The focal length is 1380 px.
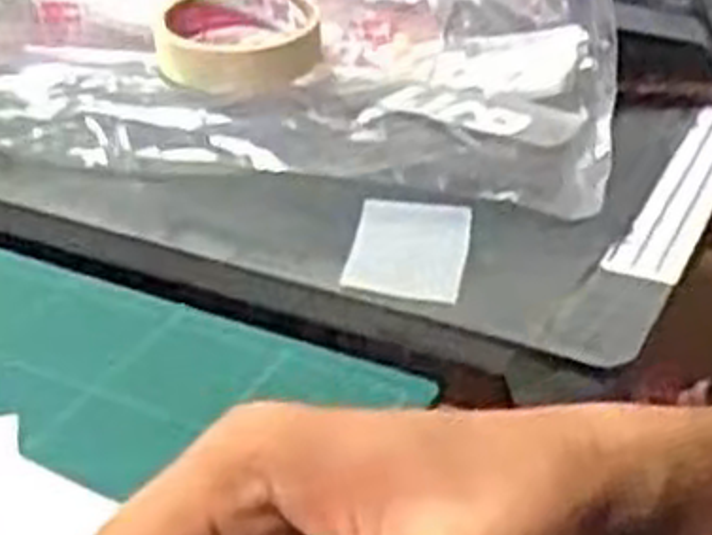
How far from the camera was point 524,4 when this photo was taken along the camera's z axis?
778 millimetres

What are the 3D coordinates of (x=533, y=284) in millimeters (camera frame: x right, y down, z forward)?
(72, 7, 562)

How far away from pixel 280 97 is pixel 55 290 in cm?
19.4

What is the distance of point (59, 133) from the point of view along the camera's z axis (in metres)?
0.660

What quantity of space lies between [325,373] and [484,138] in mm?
191

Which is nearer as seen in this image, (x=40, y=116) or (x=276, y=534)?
(x=276, y=534)

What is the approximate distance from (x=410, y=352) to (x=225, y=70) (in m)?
0.222

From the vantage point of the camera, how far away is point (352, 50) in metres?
0.738

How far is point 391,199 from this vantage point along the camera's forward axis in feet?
1.994

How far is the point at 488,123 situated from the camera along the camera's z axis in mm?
670

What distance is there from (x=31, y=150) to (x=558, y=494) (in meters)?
0.415

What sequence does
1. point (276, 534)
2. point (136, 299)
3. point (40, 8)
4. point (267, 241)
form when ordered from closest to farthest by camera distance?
point (276, 534)
point (136, 299)
point (267, 241)
point (40, 8)

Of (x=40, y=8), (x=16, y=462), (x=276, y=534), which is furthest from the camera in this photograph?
(x=40, y=8)

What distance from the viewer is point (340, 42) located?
0.742 metres

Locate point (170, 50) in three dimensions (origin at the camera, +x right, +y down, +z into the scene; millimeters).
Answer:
(-95, -112, 706)

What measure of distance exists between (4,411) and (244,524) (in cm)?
20.8

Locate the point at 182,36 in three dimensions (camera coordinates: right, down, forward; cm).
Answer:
(-9.4, -12.4, 74.2)

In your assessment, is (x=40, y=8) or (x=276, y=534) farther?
(x=40, y=8)

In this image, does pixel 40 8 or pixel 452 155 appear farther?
pixel 40 8

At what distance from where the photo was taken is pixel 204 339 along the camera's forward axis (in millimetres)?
517

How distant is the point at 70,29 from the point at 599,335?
0.385 m

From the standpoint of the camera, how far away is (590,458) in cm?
33.1
